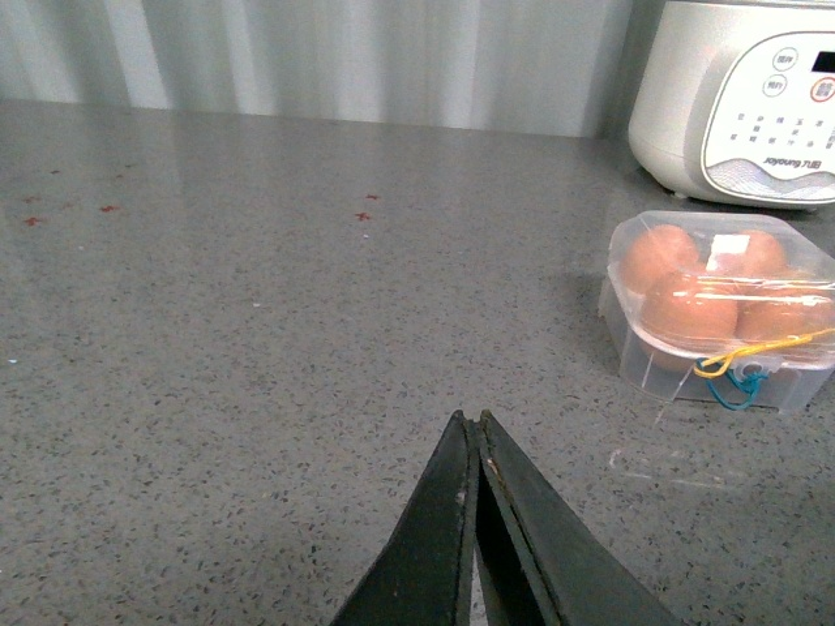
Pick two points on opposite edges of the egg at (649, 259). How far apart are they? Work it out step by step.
Real span ≈ 4.4 cm
Edge pixels: (621, 276), (689, 236)
Apparent span = √((689 - 621)² + (276 - 236)²) = 79 px
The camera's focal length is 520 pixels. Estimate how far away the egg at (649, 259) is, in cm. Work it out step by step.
Depth = focal length · real span / apparent span = 520 · 4.4 / 79 = 29.0 cm
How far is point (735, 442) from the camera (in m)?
0.238
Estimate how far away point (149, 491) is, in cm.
19.9
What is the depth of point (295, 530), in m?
0.189
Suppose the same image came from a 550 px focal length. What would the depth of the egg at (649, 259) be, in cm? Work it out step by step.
Depth = focal length · real span / apparent span = 550 · 4.4 / 79 = 30.6 cm
